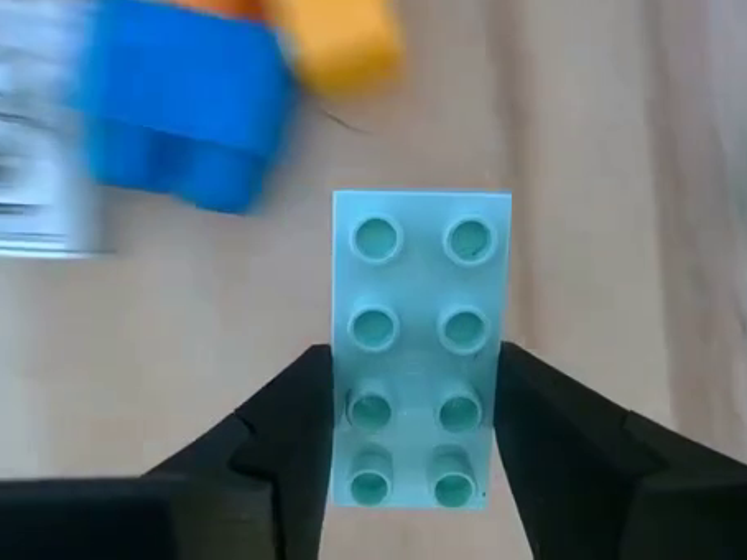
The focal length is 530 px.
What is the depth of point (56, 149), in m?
0.181
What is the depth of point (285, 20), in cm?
15.8
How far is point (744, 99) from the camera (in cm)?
17.1
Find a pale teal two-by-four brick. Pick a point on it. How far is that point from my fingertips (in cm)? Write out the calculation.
Where the fingertips would meet: at (407, 362), depth: about 11.0 cm
Pale teal two-by-four brick: at (422, 241), depth: about 9.5 cm
Ahead = object depth - fingertip depth = 9.5 - 11.0 = -1.5 cm
Right of the fingertips: about 0.1 cm
Down from the fingertips: about -2.4 cm
Distance = sqrt(ahead^2 + right^2 + down^2) = sqrt((-1.5)^2 + 0.1^2 + (-2.4)^2) = 2.8 cm
